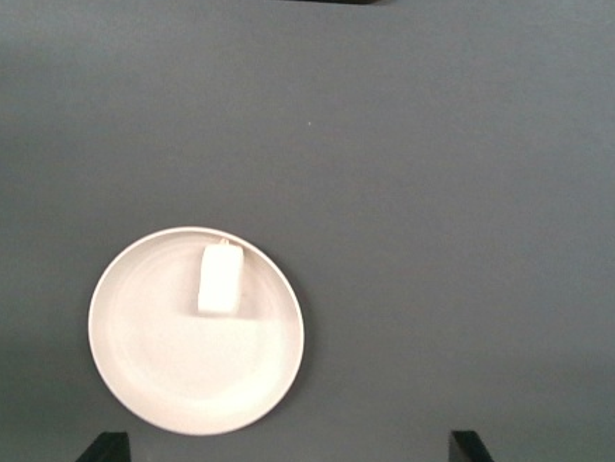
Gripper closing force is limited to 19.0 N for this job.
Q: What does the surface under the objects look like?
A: Plain, dark grey and flat
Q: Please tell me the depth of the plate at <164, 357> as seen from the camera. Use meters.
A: 0.519
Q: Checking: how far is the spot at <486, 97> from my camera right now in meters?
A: 0.488
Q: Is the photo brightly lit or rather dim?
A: Rather dim
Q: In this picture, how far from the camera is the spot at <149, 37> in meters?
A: 0.486
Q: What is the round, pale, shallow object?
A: A plate
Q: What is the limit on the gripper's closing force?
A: 19.0 N
